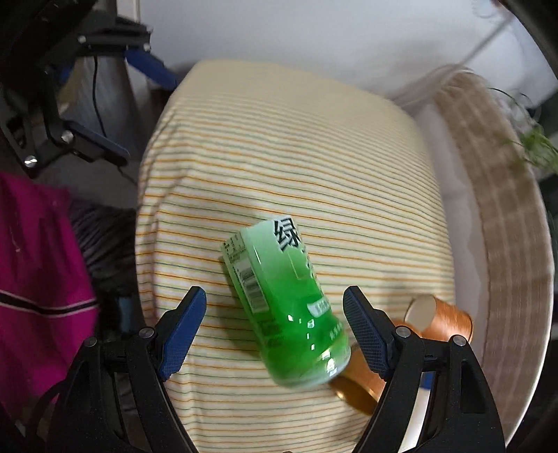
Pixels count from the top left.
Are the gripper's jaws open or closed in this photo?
The gripper is open, with a gap between its two jaws.
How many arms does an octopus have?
Eight arms
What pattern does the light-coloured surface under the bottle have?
The surface has a pattern of thin stripes.
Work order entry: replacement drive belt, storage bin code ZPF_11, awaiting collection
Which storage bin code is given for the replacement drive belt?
The storage bin code for the drive belt is ZPF_11.
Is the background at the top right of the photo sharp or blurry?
Somewhat blurry
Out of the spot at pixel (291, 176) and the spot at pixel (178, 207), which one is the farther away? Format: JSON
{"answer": "spot at pixel (291, 176)"}
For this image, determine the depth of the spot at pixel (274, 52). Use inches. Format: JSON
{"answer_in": 11.5}
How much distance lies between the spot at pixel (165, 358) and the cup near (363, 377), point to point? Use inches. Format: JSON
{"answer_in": 5.6}
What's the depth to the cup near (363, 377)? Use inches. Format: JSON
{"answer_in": 5.0}
